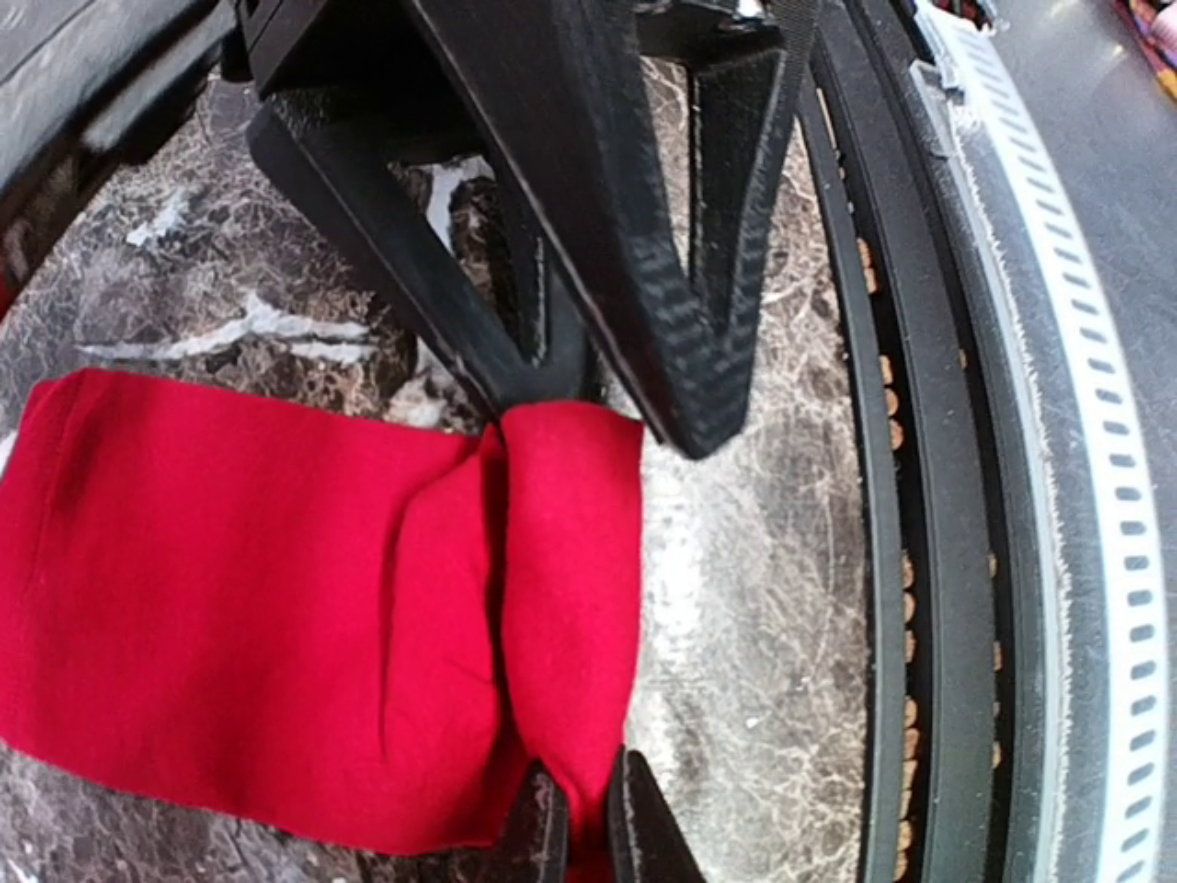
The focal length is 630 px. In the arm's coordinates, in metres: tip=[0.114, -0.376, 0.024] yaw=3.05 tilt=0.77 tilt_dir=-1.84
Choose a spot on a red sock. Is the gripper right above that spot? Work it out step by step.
Red sock: pixel (304, 620)
Going straight down, the gripper lands at: (587, 773)
Error right in the image ≈ -0.048 m
Error up in the image ≈ 0.024 m
Image right, in the arm's axes = (cos(yaw), sin(yaw)) = (cos(3.05), sin(3.05)) = (-0.996, 0.091)
Image up, in the arm's axes = (-sin(yaw), cos(yaw)) = (-0.091, -0.996)
Move = error right × image right + error up × image up = -0.048 × (-0.996, 0.091) + 0.024 × (-0.091, -0.996) = (0.046, -0.028) m
New position = tip + move = (0.114, -0.376) + (0.046, -0.028) = (0.160, -0.404) m
Length of the move = √(0.046² + (-0.028)²) = 0.054 m
Lined up (within 0.02 m)? 0.054 ≥ 0.02, so no
